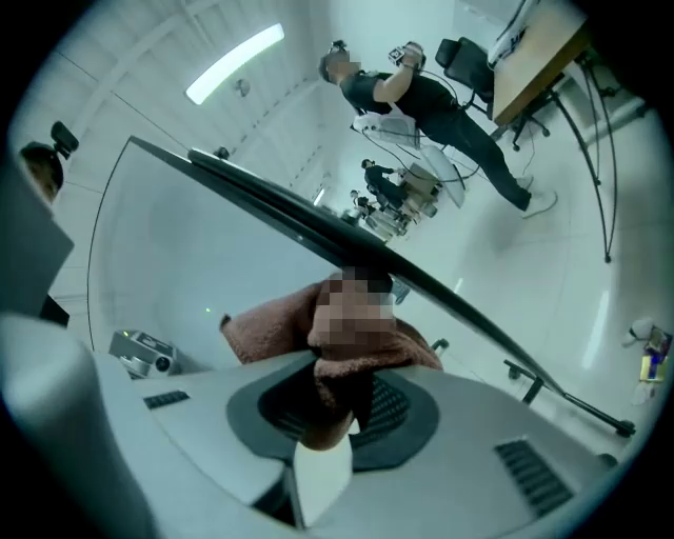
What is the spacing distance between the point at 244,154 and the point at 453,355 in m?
2.860

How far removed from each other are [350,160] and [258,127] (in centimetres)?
230.9

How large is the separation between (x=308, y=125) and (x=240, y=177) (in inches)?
139.22

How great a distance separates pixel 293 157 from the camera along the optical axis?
9.104ft

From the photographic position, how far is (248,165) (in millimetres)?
1982

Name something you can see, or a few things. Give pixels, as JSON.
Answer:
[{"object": "cloth", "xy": [268, 324]}]

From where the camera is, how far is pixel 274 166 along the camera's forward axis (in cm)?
249.8

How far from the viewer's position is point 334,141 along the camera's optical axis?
295.5 centimetres

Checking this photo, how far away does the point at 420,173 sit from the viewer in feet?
7.880

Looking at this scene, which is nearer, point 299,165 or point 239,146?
point 239,146

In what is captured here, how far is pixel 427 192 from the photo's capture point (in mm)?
2427

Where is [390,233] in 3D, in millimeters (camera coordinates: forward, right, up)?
(4000, 1490, 896)

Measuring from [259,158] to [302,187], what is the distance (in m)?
1.540

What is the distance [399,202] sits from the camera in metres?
2.755

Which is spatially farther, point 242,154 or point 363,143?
point 363,143

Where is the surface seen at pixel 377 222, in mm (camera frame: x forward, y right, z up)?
(3935, 1134, 1149)

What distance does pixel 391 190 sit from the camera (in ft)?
8.893
